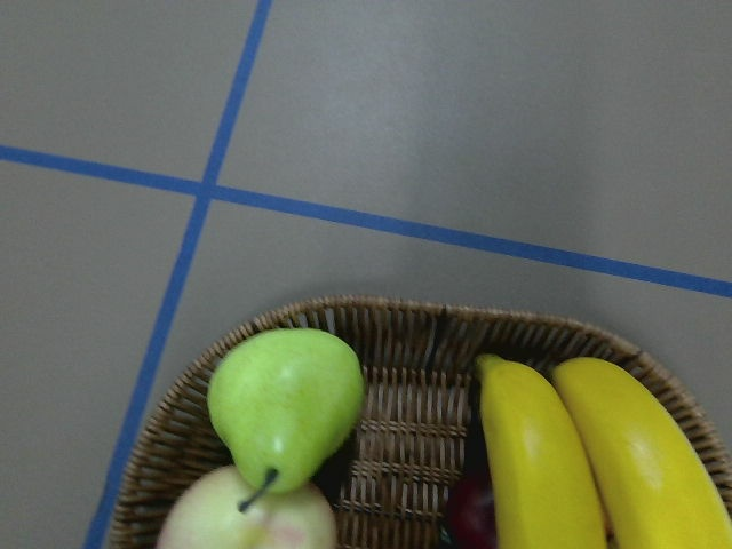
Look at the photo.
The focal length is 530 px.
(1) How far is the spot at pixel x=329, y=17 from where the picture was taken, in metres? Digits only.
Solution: 0.377
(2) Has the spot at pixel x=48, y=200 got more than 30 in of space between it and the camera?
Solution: Nope
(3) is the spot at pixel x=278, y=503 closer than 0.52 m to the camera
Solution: Yep
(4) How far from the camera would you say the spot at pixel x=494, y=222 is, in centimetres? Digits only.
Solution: 34.4
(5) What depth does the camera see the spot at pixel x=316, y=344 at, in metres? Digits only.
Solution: 0.256
